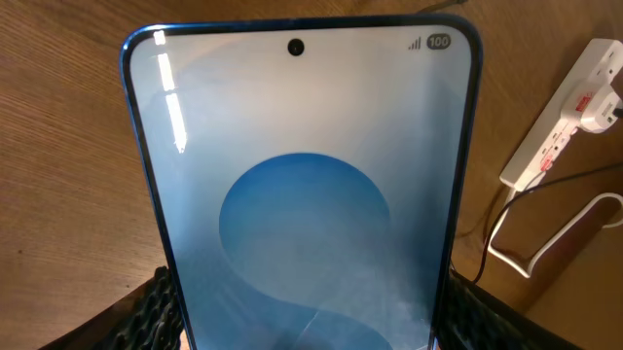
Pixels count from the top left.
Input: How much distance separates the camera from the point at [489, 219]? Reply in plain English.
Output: The photo places the point at [489, 219] at a depth of 47.9 cm.
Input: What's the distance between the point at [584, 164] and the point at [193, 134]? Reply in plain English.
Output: The segment joining the point at [584, 164] and the point at [193, 134] has a length of 68.1 cm.
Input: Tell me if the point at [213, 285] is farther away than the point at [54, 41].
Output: No.
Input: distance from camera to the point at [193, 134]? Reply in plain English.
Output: The point at [193, 134] appears at a camera distance of 7.0 cm.
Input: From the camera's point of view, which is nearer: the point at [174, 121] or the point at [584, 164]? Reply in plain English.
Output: When the point at [174, 121] and the point at [584, 164] are compared by distance to the camera, the closer is the point at [174, 121].
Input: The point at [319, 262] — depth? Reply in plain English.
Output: The point at [319, 262] is at a depth of 8.3 cm.
